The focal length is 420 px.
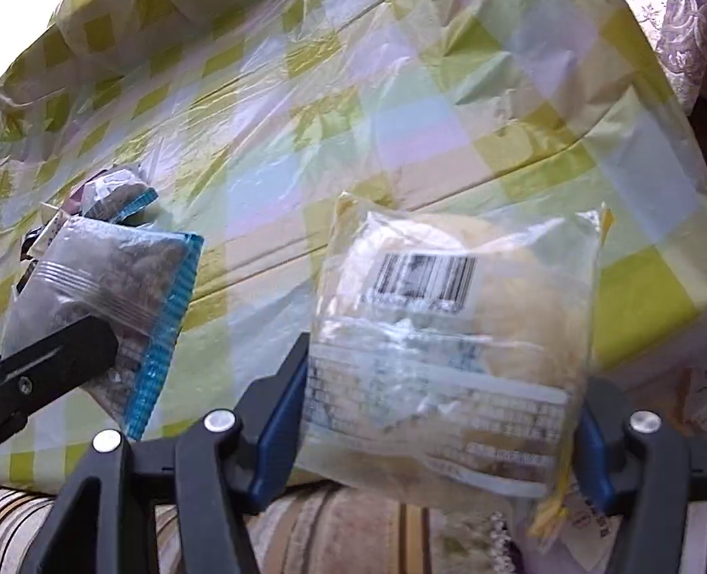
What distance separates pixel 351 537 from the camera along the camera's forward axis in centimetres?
14.5

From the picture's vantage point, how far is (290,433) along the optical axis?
0.298 ft

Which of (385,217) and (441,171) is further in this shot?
(441,171)

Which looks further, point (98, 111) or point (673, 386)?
point (98, 111)

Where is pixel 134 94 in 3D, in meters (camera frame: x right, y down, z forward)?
(-0.334, -0.260, 0.499)

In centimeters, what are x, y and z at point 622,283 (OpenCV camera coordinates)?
(12.4, 0.1, 16.4)

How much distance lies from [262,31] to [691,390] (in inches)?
22.30

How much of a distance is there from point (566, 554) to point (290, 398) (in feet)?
0.634

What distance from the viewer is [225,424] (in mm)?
83

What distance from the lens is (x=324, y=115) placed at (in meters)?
0.296

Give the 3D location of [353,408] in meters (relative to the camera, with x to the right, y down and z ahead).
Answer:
(-0.001, 0.027, 0.090)

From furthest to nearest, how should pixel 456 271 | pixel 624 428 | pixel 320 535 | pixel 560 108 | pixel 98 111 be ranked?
pixel 98 111 > pixel 560 108 > pixel 320 535 > pixel 456 271 > pixel 624 428

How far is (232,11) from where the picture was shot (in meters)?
0.487

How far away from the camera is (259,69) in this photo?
378 millimetres

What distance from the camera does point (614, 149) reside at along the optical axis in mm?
181

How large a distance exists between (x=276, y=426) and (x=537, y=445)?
5.3 cm

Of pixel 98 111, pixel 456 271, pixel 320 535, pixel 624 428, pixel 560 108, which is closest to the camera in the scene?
pixel 624 428

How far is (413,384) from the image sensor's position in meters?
0.085

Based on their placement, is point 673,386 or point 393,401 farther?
point 673,386

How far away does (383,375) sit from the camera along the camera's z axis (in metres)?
0.089

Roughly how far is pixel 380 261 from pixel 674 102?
0.188 m

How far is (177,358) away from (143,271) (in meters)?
0.117

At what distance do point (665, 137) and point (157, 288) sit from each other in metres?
0.238
